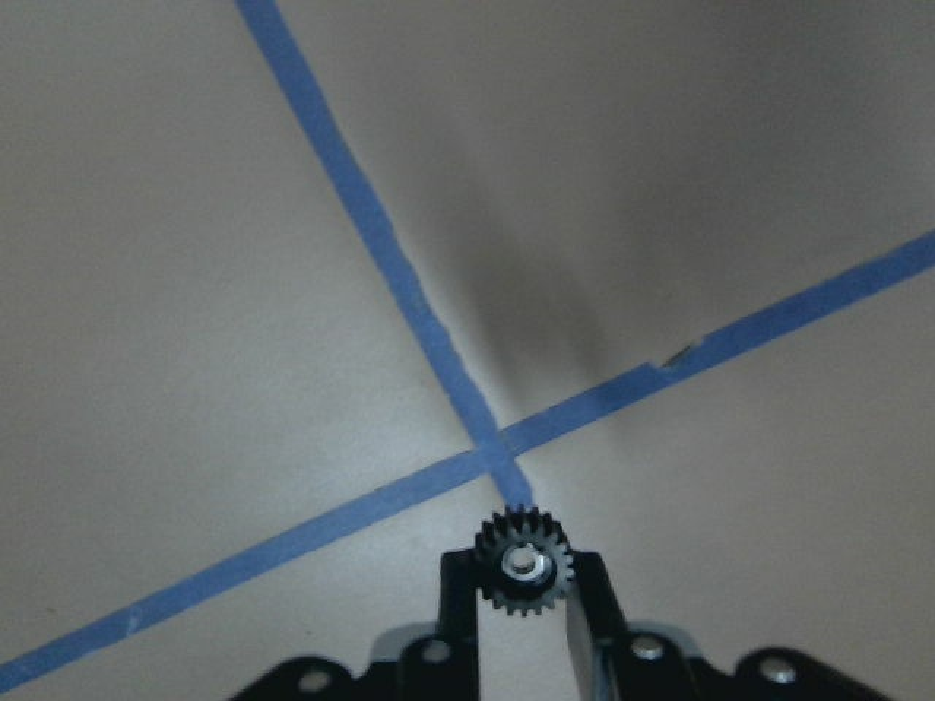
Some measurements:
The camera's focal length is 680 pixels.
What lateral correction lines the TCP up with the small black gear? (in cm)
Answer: left 0.1 centimetres
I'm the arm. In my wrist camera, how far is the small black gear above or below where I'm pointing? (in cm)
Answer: up 1.7 centimetres
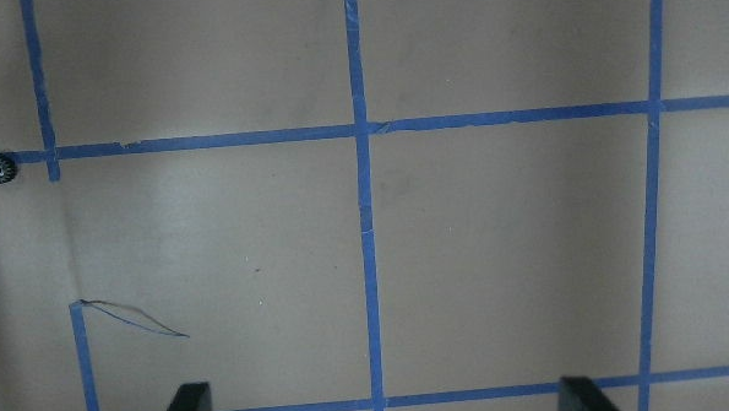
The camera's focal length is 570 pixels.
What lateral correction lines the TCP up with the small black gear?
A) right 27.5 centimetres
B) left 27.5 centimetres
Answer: B
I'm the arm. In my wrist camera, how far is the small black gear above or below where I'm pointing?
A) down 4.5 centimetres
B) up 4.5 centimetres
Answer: B
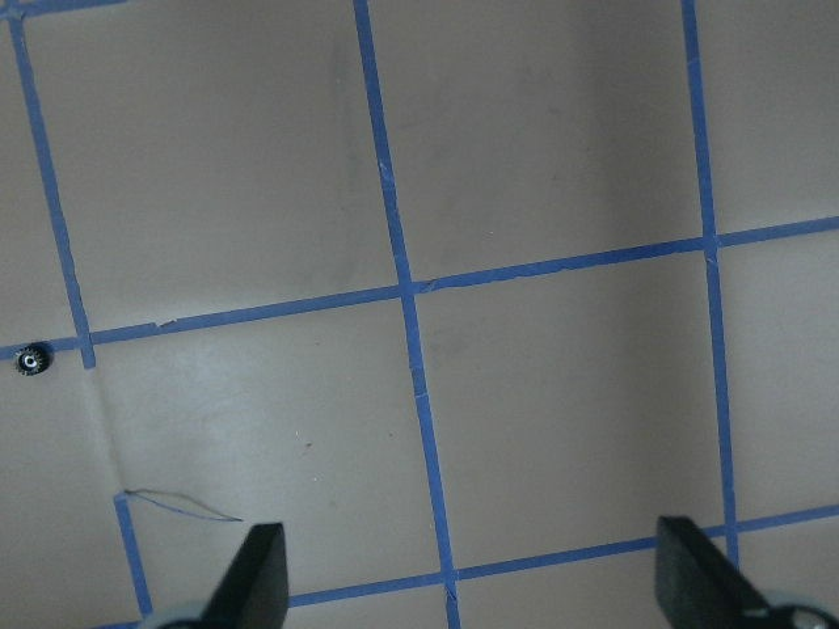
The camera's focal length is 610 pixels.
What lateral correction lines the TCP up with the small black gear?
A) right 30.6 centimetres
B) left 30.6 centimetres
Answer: B
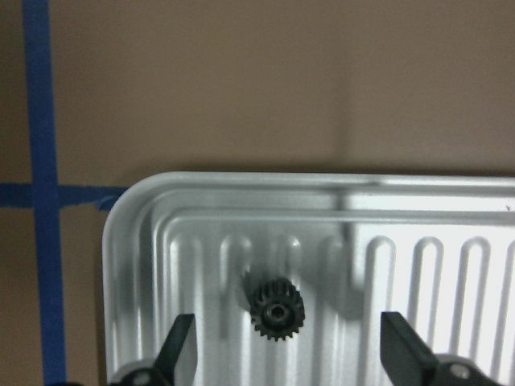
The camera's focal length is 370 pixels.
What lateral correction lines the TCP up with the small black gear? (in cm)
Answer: left 0.4 centimetres
